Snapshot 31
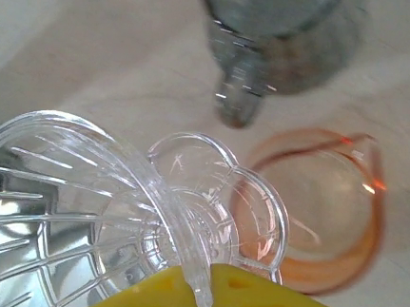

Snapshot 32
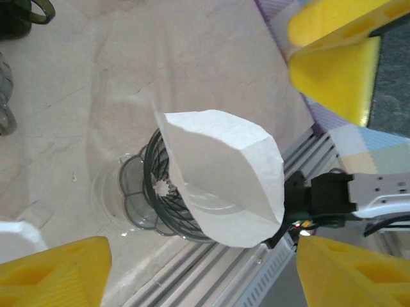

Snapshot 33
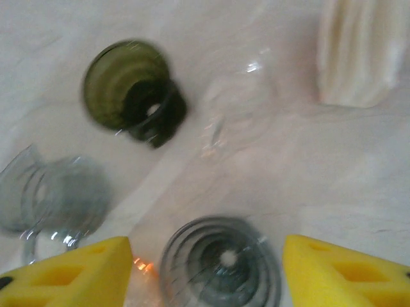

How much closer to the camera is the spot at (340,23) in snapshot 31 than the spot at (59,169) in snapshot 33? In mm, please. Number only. 137
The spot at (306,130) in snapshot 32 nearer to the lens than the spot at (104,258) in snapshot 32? no
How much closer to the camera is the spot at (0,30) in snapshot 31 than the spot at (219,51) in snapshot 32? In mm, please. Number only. 166
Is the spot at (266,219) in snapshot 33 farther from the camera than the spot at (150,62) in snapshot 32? no
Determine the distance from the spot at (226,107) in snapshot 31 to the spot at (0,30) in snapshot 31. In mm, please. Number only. 269
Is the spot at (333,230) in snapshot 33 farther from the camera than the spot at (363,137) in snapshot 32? no
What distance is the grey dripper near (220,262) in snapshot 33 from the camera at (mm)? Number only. 287
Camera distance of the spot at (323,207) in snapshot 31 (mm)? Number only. 271
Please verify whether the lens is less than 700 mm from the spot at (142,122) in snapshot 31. yes
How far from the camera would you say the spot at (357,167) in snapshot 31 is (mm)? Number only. 265
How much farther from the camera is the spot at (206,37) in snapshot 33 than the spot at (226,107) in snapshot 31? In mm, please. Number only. 134
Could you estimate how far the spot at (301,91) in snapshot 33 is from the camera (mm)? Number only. 307
